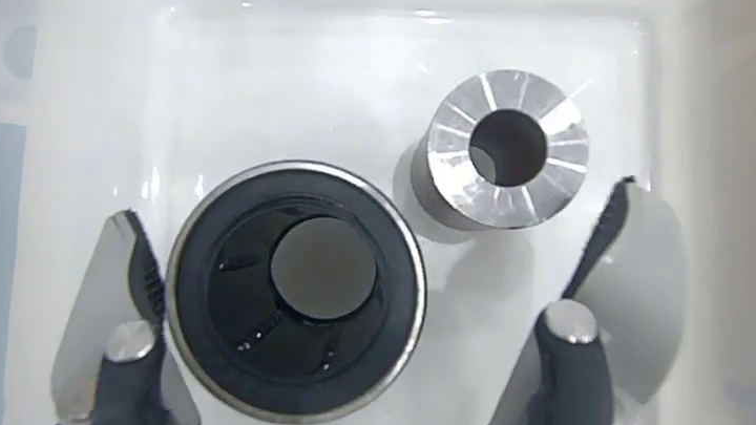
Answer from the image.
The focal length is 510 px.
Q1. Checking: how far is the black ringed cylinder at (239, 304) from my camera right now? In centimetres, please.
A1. 11

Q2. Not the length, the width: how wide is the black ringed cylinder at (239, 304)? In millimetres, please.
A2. 50

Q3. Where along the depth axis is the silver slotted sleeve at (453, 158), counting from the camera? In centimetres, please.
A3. 12

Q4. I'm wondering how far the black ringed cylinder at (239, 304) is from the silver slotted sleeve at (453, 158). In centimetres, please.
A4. 6

